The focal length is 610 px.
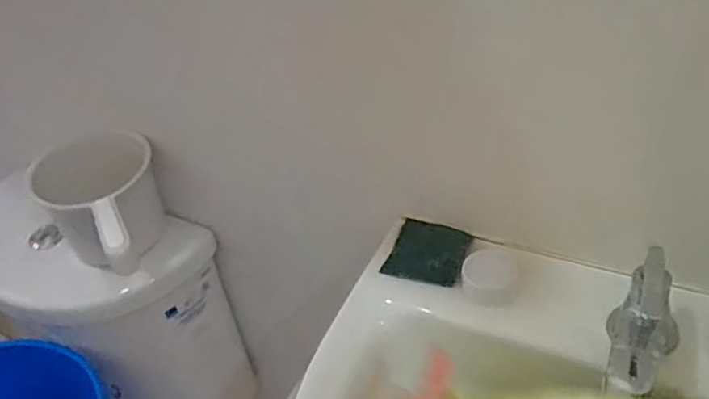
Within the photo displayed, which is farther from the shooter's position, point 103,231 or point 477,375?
point 103,231

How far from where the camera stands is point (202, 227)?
2.653 ft

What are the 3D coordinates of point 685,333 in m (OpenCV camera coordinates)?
(0.261, 0.106, 0.484)

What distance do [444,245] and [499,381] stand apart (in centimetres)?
13.0

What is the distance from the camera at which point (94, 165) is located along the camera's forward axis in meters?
0.760

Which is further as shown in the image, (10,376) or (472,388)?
(10,376)

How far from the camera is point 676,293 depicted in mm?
508

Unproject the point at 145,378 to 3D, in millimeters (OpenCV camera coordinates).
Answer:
(-299, 256, 880)

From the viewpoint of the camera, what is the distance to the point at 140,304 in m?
0.772

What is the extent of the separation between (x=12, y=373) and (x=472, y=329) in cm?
62.1

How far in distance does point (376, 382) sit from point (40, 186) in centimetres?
48.0

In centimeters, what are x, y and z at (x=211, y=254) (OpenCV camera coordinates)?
(-18.9, 7.2, 81.6)

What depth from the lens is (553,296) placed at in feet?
1.687

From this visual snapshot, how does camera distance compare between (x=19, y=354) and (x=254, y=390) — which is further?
(x=254, y=390)

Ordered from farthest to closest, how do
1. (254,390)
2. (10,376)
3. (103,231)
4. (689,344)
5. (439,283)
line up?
(254,390) > (10,376) > (103,231) > (439,283) > (689,344)

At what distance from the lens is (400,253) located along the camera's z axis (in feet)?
1.926

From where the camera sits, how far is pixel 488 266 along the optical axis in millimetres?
544

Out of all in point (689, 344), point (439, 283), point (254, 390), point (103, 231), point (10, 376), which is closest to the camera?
point (689, 344)

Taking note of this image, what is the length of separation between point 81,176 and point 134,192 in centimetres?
6.8

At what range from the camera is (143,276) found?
76.8 cm

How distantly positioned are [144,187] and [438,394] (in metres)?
0.538

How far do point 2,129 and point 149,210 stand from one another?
914mm

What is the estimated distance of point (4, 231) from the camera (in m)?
0.930
